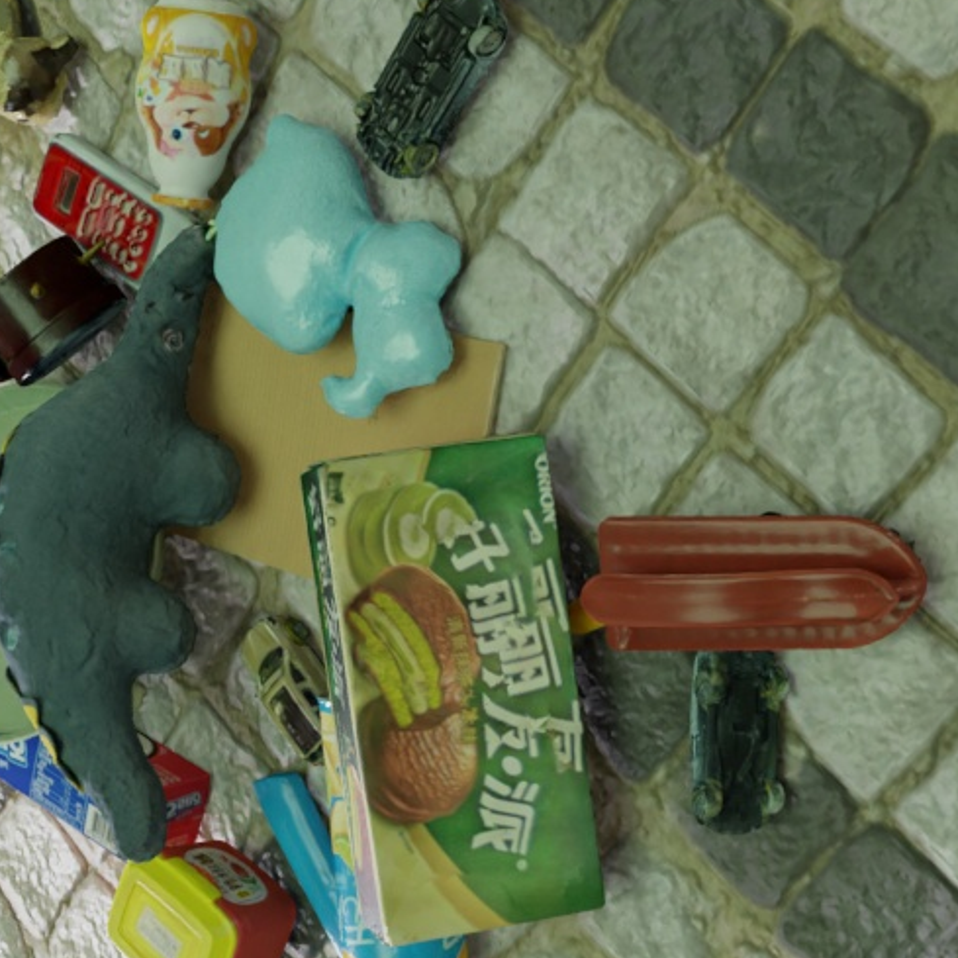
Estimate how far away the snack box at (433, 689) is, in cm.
88.7
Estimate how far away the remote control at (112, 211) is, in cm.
105.8
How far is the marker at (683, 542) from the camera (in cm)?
86.0
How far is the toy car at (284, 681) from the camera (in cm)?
101.4
